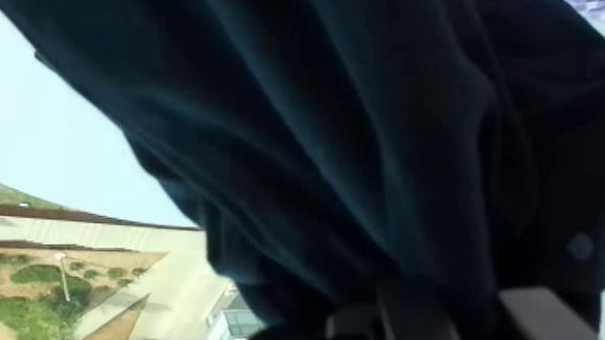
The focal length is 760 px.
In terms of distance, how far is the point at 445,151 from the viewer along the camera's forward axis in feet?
0.441

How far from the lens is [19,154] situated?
0.647 metres

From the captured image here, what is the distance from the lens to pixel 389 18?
0.448 ft

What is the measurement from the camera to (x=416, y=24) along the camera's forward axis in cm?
13.7

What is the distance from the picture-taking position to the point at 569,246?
0.158 m

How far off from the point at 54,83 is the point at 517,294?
52.8 centimetres

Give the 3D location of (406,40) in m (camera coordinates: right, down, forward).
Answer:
(0.018, -0.023, 0.136)

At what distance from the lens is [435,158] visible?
0.134m

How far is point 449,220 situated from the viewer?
0.133 metres

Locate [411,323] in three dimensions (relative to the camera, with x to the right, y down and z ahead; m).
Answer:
(0.017, 0.025, 0.121)

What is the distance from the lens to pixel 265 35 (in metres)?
0.145

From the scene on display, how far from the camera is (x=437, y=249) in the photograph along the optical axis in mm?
133

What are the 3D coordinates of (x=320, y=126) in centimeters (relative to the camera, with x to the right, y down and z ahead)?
(0.3, -0.8, 14.3)
